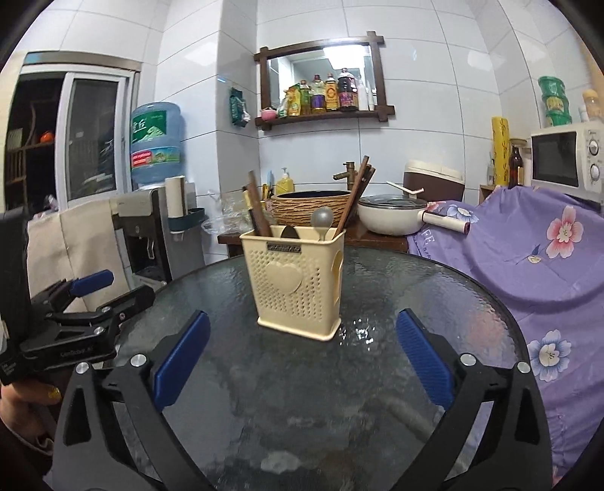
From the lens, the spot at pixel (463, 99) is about 33.5 in away.
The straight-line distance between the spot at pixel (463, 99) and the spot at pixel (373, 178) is 28.8 in.
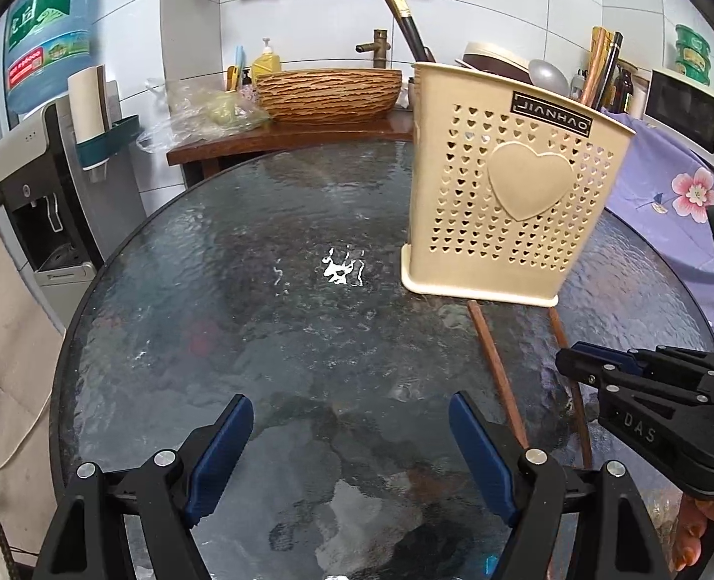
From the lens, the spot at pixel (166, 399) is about 5.9 in away.
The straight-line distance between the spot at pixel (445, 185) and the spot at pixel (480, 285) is 3.3 in.
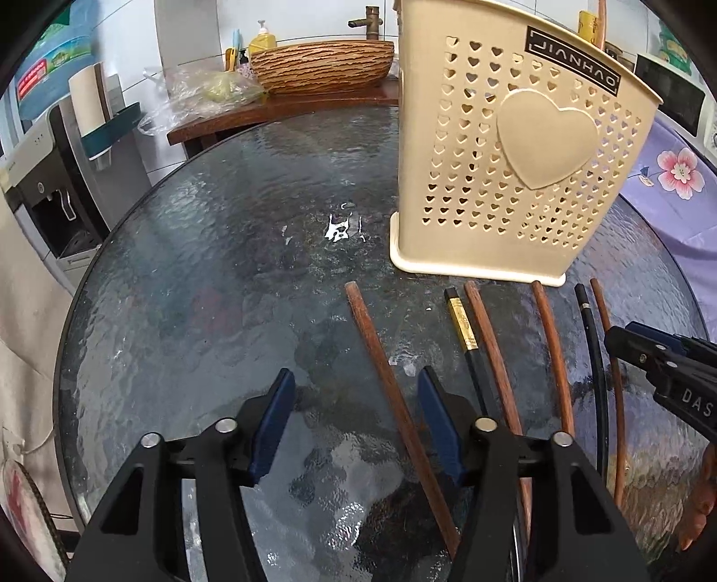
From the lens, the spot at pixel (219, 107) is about 19.4 in away.
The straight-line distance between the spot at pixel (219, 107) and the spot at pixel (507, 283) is 28.6 in.
